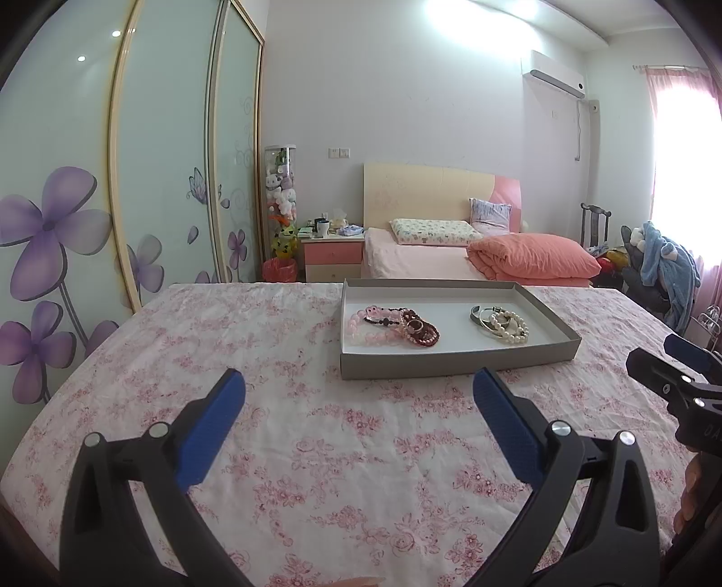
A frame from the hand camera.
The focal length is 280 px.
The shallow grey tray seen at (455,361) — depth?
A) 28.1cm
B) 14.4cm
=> A)
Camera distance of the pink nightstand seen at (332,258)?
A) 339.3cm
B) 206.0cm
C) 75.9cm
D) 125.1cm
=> B)
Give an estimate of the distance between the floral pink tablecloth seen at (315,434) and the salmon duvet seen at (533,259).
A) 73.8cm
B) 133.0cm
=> B)
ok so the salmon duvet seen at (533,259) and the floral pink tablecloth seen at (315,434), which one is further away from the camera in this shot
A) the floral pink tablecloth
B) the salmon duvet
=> B)
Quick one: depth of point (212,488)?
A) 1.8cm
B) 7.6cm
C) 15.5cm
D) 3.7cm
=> C)
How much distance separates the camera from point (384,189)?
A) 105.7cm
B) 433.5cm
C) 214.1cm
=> C)
